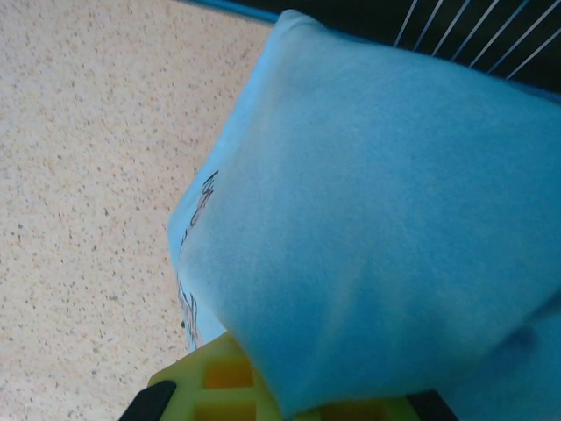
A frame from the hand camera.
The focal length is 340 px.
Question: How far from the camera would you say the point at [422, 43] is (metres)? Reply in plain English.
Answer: 0.315 m, roughly.

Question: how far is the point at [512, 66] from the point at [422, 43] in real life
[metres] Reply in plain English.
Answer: Estimated: 0.082 m.

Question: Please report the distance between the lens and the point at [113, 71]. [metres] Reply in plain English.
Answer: It's about 0.323 m away.

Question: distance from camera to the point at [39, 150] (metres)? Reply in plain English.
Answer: Roughly 0.313 m.

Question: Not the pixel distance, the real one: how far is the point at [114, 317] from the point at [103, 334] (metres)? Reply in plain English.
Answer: approx 0.016 m

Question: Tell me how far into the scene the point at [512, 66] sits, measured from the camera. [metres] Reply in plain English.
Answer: That's 0.306 m.

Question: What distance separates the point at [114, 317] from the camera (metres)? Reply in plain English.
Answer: About 0.287 m.

